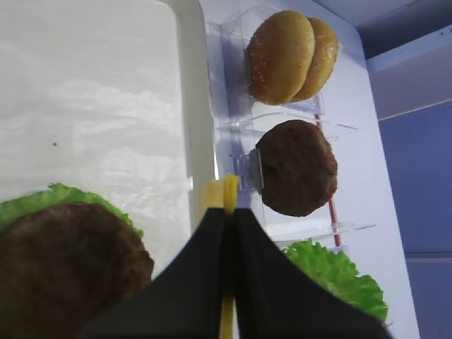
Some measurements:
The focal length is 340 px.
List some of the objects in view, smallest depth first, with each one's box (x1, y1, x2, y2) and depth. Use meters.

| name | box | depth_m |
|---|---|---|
| brown burger patty | [0, 203, 154, 339] | 0.183 |
| green lettuce leaf | [0, 183, 143, 237] | 0.190 |
| white tray | [0, 0, 215, 273] | 0.271 |
| green lettuce leaf | [284, 241, 388, 322] | 0.298 |
| brown burger patty | [256, 120, 338, 216] | 0.317 |
| clear plastic container | [207, 6, 374, 244] | 0.365 |

